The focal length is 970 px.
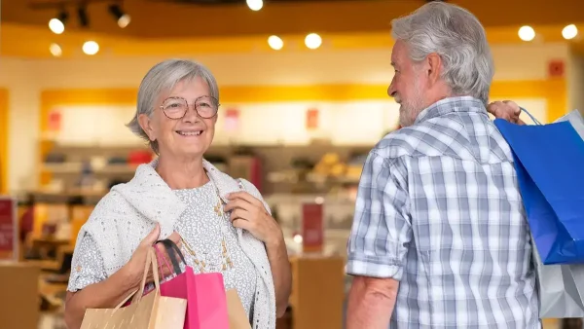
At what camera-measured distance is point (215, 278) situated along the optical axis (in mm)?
2275

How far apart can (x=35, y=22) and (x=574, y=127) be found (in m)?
8.52

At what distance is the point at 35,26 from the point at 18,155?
14.8ft

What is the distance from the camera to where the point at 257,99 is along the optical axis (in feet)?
43.0

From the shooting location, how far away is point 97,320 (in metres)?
2.35

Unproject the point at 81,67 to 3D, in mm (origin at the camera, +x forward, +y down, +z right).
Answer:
(14094, -1414, -3077)

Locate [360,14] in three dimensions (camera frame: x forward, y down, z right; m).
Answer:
(10.56, -1.65, 0.75)

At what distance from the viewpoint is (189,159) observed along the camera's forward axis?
271 cm

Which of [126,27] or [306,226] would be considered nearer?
[306,226]

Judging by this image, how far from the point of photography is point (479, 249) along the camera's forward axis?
7.60 feet

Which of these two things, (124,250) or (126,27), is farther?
(126,27)

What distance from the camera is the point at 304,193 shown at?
12.9 meters

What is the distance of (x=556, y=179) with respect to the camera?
233cm

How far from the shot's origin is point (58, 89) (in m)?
14.2

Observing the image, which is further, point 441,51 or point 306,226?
point 306,226

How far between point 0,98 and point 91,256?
40.3ft

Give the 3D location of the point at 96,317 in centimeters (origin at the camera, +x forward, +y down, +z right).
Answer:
(235, 37, -48)

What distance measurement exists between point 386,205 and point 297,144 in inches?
428

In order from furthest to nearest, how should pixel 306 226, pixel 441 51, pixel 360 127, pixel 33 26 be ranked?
pixel 360 127, pixel 33 26, pixel 306 226, pixel 441 51

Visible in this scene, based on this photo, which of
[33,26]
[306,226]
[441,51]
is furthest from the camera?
[33,26]

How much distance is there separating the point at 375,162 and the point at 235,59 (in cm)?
1103

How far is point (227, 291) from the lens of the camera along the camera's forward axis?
2395 mm

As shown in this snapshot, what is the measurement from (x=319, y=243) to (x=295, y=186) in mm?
5322
